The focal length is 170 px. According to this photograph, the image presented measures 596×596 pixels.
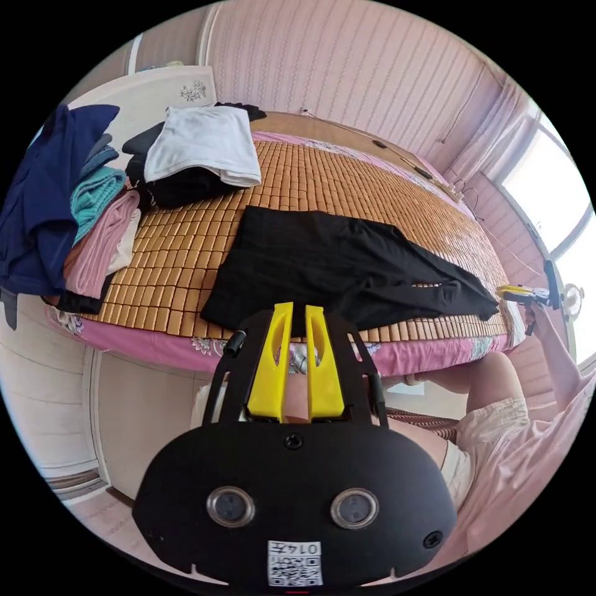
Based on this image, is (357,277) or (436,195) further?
(436,195)

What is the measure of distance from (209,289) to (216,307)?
0.04 m

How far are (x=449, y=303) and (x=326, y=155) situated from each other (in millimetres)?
784

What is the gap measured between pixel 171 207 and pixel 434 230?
90.1cm

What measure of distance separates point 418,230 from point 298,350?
594 millimetres

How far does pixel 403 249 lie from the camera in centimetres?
42.6

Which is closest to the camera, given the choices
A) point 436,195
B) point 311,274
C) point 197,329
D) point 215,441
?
point 215,441

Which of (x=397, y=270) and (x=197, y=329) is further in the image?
(x=397, y=270)

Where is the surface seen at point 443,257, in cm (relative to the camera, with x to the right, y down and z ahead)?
(50.6, -16.5, 47.7)

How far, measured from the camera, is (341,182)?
525mm

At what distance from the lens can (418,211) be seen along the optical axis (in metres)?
0.58

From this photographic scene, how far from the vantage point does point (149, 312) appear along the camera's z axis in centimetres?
24.6

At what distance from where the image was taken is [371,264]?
0.37m

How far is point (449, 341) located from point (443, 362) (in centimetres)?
6.0

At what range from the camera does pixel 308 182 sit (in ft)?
1.56

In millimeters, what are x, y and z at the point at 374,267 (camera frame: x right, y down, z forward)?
(171, -84, 370)

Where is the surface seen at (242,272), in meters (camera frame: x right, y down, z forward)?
(-0.101, -0.056, 0.299)

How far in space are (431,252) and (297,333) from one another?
51.7 centimetres

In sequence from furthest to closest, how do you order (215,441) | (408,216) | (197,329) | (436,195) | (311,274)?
(436,195) → (408,216) → (311,274) → (197,329) → (215,441)

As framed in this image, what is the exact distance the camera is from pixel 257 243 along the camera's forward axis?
1.084 feet

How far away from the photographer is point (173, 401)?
63.5 cm

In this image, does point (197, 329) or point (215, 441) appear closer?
point (215, 441)

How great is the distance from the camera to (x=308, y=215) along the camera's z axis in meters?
0.39
